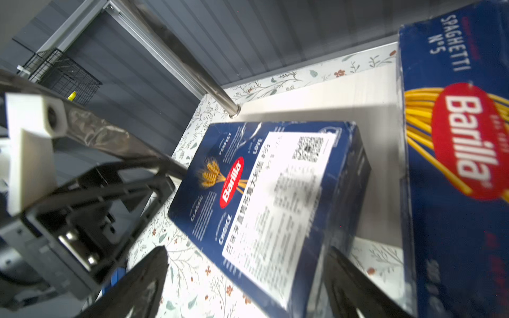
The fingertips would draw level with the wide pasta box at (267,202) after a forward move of 5.1 cm.
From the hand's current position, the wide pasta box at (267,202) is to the right.
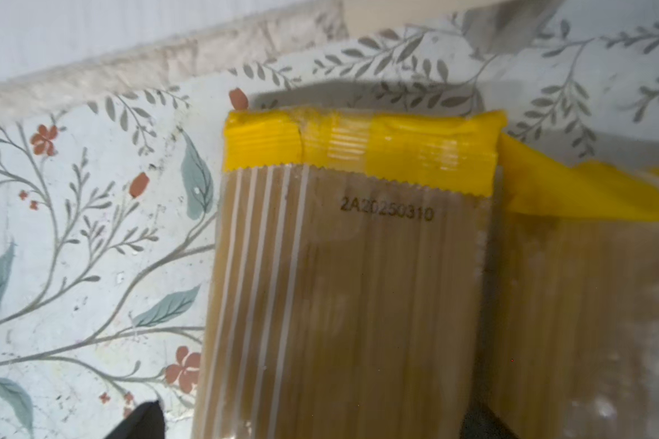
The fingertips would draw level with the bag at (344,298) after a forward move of 2.3 cm.
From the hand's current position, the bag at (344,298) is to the right.
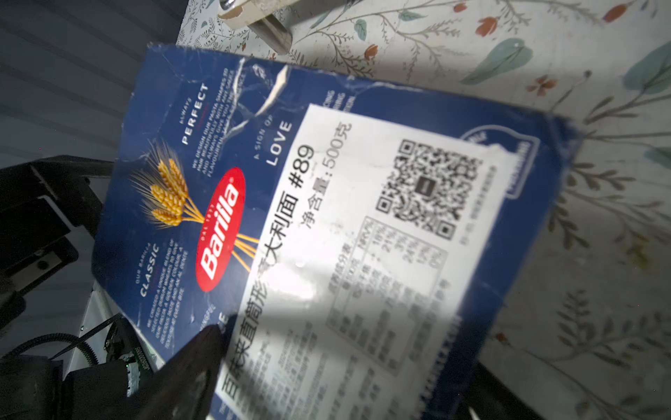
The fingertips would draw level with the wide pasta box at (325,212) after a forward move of 0.7 cm.
